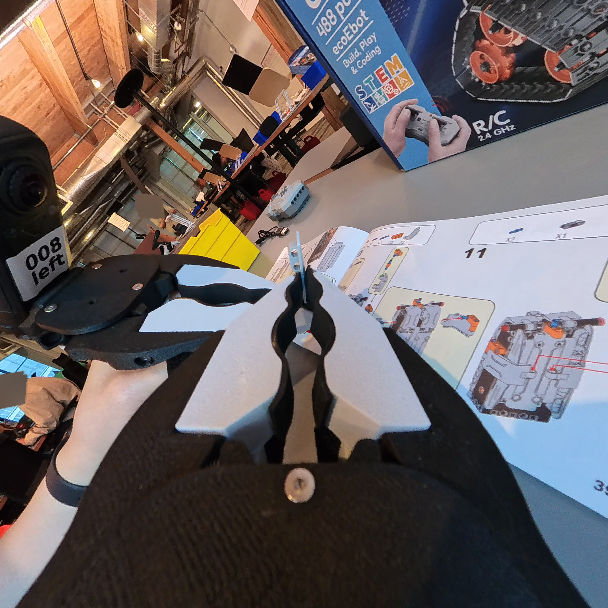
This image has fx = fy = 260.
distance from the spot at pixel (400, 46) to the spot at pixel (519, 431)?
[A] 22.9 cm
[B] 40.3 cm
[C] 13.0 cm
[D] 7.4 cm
A
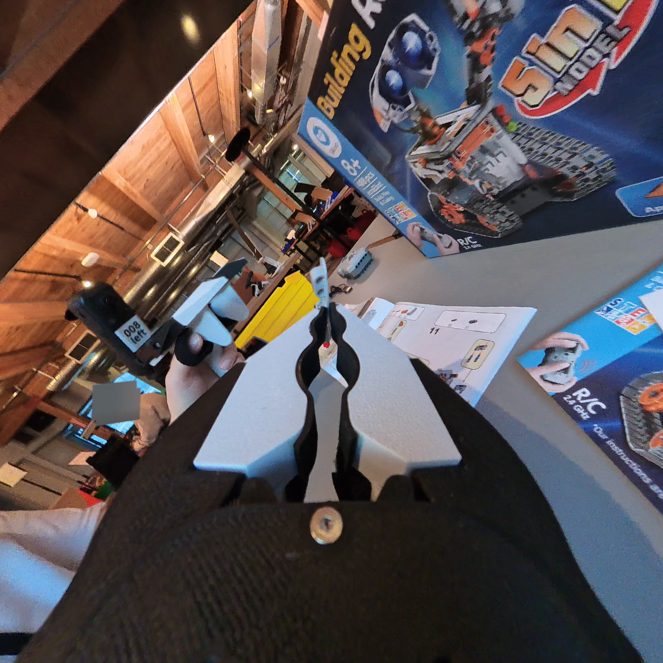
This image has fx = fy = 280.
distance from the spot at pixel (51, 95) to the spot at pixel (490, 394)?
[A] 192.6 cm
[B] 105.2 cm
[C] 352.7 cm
C
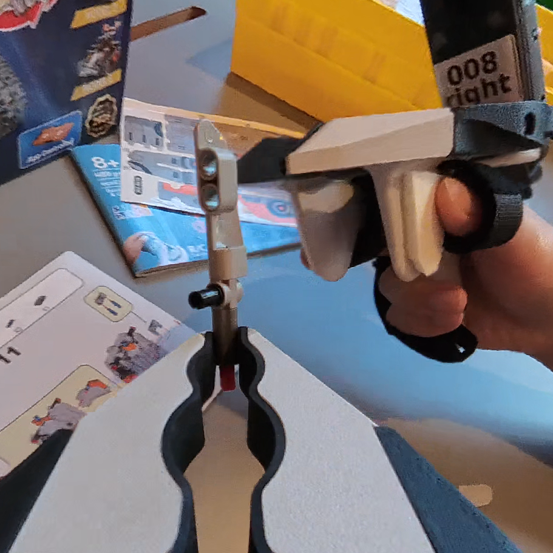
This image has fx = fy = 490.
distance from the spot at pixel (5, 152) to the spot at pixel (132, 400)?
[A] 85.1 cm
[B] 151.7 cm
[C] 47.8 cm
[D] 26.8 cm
D
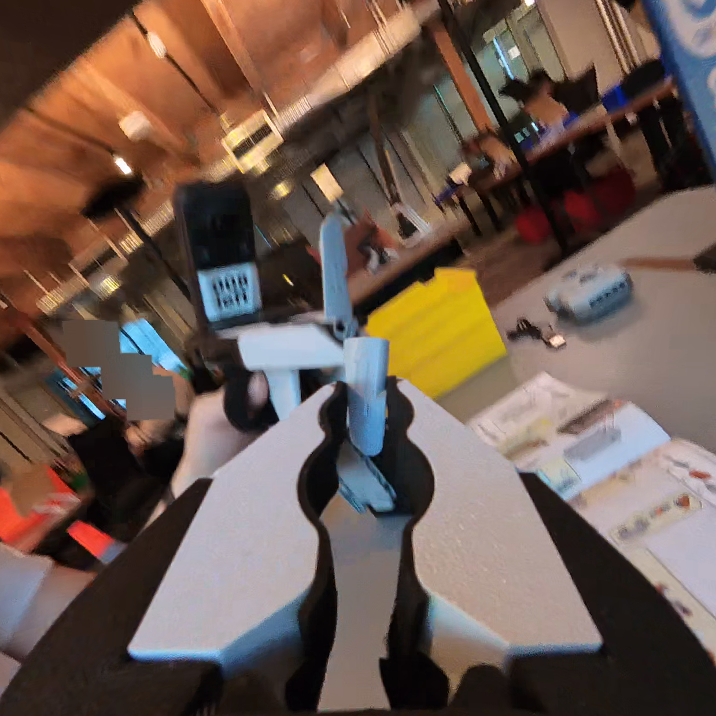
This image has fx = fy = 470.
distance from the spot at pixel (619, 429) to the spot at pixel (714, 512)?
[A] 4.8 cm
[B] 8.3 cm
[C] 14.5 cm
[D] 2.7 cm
B
